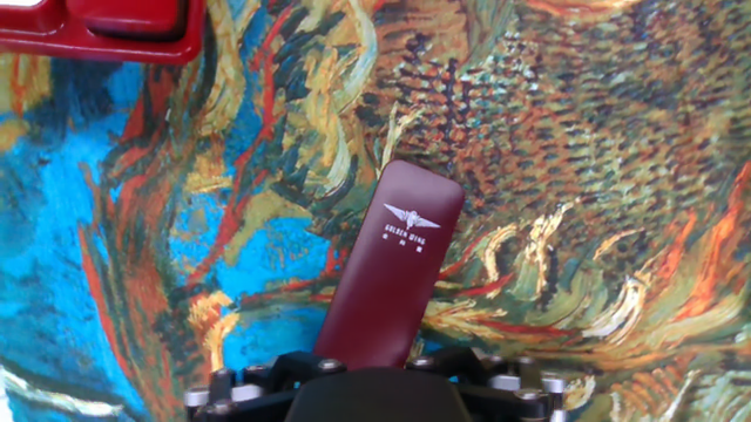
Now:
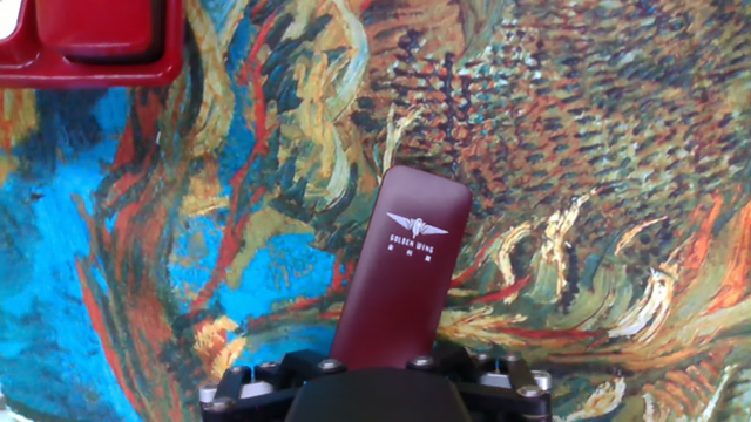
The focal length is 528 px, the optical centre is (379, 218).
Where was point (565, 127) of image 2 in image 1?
[555, 137]
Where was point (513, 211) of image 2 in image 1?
[501, 212]
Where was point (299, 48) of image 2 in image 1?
[312, 41]
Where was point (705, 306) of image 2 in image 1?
[674, 314]
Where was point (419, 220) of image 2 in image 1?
[414, 213]
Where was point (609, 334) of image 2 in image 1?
[583, 334]
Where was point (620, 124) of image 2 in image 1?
[607, 139]
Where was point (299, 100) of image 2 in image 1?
[307, 90]
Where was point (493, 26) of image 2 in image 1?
[496, 37]
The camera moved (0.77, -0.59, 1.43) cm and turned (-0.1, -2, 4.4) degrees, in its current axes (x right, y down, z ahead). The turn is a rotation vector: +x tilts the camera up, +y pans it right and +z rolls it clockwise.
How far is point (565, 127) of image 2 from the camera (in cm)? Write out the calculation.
Same point in image 1: (555, 137)
Lens distortion: small
With the camera's turn undone = (555, 137) rotated by (0.1, 2, -4.4) degrees = (569, 121)
Parallax in y = 121 − 127 = -6 px, too small to triangulate
Depth ≈ 29.4 cm
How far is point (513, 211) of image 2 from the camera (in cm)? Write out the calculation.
Same point in image 1: (501, 212)
Lens distortion: small
With the camera's turn undone = (501, 212) rotated by (0.1, 2, -4.4) degrees = (520, 201)
Parallax in y = 201 − 211 = -10 px
Pixels from centre = 201 − 218 = -17 px
Depth = (focal length × move down − pixels from centre × move ahead) ÷ parallax = (528 × (-0.59) − (-17) × 1.43) ÷ (-10) = (-311.52 − (-24.31)) ÷ (-10) = -287.21 ÷ (-10) = 28.7 cm
